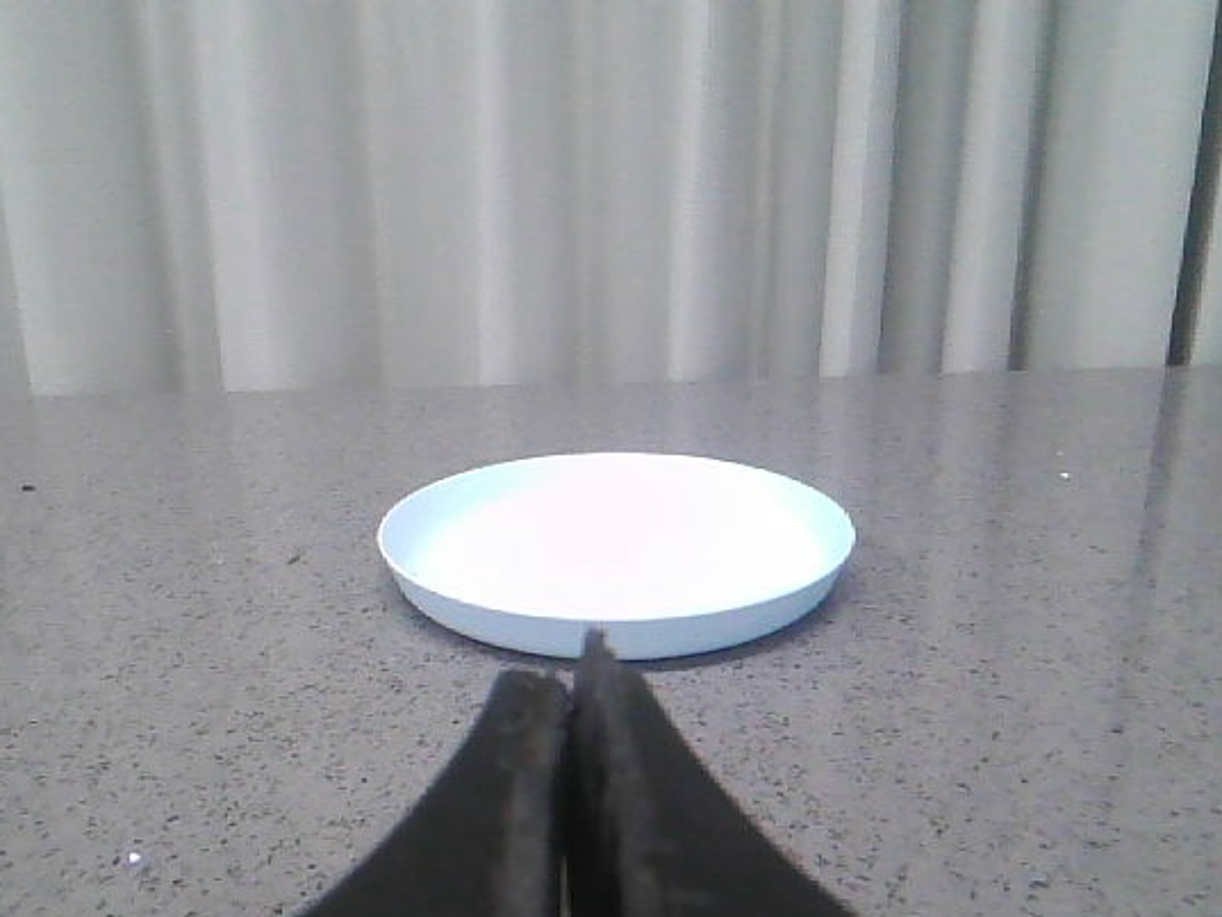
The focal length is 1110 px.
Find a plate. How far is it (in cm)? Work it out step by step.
Location: (688, 556)
Edges: (383, 556), (847, 556)
Span in pixels = 847 - 383 = 464 px
Physical span ≈ 17.5 cm
Depth = focal length × physical span / span in pixels = 1110 × 17.5 / 464 = 41.9 cm
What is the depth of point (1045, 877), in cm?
26.4
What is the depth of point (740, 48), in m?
0.714
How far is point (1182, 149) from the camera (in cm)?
74.7
